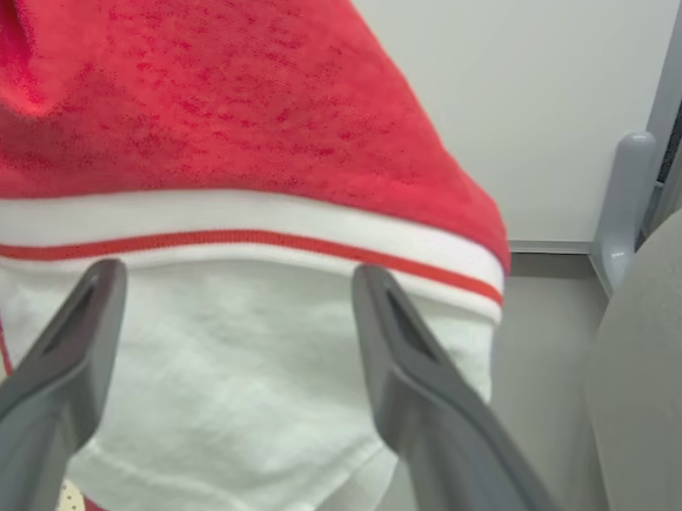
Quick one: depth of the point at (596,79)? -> It's roughly 69.8 centimeters from the lens.
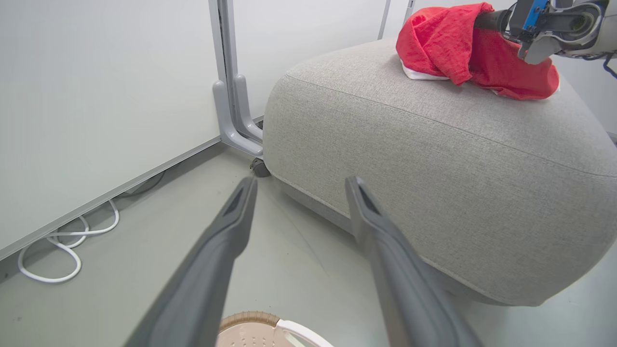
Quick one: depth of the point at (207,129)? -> It's roughly 68.1 centimeters from the lens.
